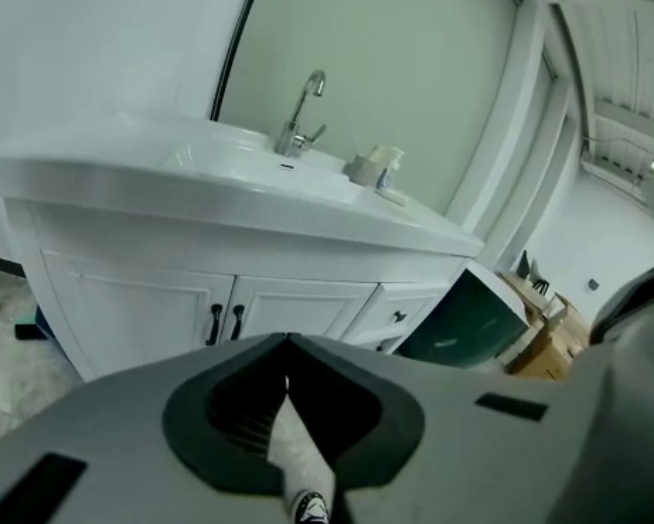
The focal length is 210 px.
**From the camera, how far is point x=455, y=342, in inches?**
Depth: 39.6 in.

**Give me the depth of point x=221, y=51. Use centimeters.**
37.7 cm from the camera.

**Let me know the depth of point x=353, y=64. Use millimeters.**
650 mm, roughly.

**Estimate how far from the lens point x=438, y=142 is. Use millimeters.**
That's 1079 mm.

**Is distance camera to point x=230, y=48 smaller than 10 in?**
no

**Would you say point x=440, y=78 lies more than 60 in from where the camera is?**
no

